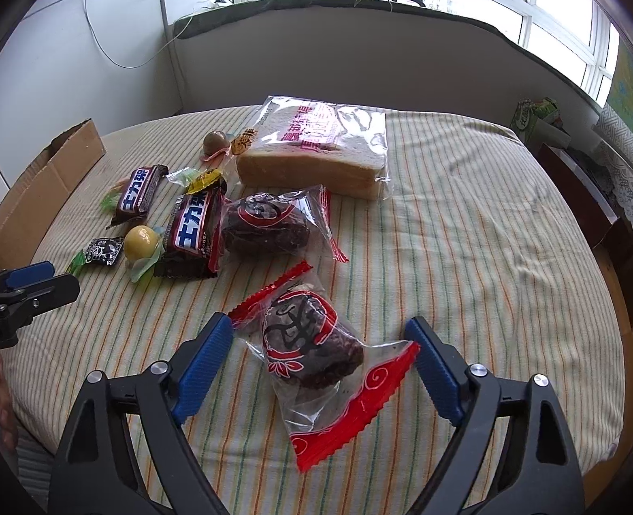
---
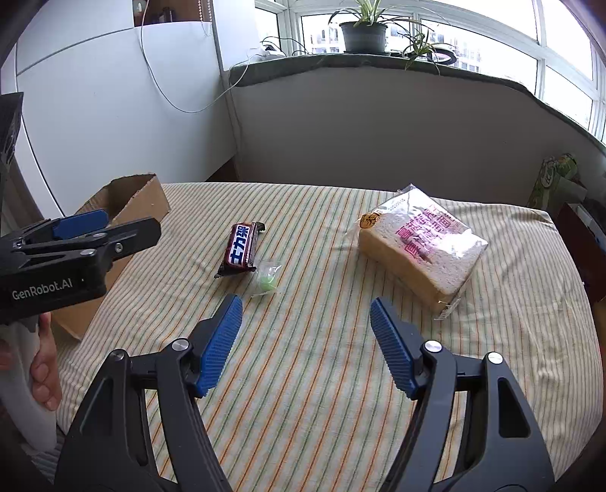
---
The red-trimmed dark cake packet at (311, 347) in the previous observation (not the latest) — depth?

I'd say 0.085 meters.

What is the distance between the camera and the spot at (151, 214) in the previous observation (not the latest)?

I'd estimate 0.167 meters.

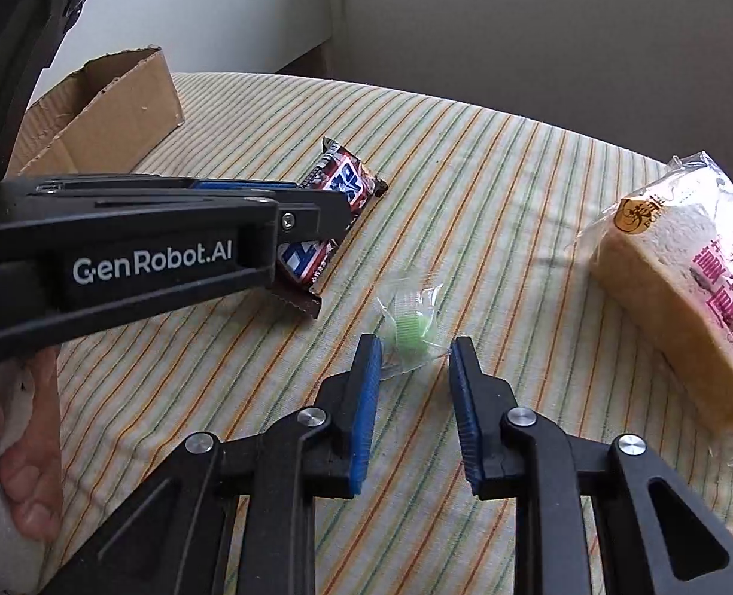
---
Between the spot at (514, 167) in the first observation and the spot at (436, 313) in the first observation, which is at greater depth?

That's the spot at (514, 167) in the first observation.

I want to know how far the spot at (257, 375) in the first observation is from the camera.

Around 0.103 meters.

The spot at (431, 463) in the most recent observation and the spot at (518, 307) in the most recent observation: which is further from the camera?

Probably the spot at (518, 307) in the most recent observation.

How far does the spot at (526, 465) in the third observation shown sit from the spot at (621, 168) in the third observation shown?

It comes to 0.188 meters.

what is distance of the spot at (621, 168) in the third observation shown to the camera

Its depth is about 0.167 meters.

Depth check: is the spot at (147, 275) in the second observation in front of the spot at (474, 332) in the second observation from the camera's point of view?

No.

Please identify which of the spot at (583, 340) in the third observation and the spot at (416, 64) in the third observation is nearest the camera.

The spot at (583, 340) in the third observation sits closer.

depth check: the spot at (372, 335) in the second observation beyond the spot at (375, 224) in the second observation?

No.

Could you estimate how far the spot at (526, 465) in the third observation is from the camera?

Maybe 0.066 meters.

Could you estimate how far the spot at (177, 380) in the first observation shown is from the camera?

Roughly 0.064 meters from the viewpoint.

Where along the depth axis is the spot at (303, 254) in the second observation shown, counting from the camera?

0.230 meters from the camera.

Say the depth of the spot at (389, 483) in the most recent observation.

0.108 meters from the camera.

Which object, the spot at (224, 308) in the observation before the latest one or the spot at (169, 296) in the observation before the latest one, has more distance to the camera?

I think the spot at (169, 296) in the observation before the latest one.

